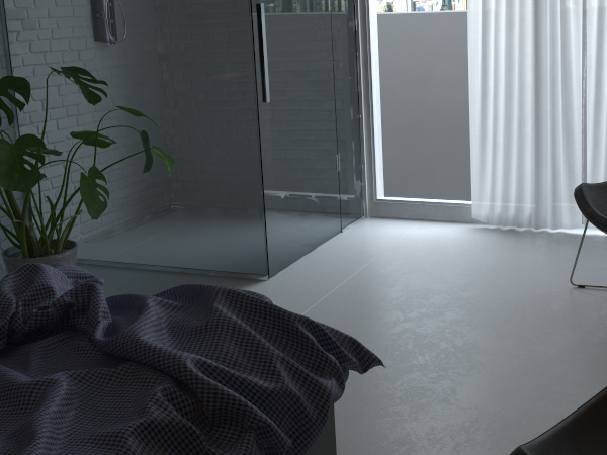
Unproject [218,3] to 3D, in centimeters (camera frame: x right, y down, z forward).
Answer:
(-38, -100, 398)

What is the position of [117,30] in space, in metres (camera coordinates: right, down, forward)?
(-0.87, -0.93, 4.25)

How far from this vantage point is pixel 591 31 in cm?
438

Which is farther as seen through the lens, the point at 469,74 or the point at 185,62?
the point at 469,74

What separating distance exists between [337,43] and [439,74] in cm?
61

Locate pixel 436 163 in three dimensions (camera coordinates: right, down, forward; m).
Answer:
(0.76, -0.37, 5.04)

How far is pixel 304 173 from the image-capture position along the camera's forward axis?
4.49 meters

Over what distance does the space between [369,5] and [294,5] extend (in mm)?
794

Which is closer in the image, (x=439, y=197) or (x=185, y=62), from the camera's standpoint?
(x=185, y=62)

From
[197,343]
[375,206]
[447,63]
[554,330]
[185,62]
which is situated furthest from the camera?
[375,206]

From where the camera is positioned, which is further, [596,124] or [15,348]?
[596,124]

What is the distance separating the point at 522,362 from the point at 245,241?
1.57 meters

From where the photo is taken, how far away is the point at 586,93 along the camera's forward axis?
14.6ft

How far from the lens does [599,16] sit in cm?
427

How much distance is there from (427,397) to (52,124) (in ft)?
8.40

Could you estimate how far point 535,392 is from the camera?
9.52ft

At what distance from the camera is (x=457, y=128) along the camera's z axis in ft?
16.2

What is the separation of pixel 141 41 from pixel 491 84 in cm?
182

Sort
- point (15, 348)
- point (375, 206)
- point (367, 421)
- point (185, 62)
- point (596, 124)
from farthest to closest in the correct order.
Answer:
point (375, 206) > point (596, 124) > point (185, 62) > point (367, 421) > point (15, 348)

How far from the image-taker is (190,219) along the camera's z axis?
4342 millimetres

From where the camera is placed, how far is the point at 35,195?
4.73 m

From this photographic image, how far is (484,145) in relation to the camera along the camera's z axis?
473cm

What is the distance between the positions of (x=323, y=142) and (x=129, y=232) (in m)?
1.07
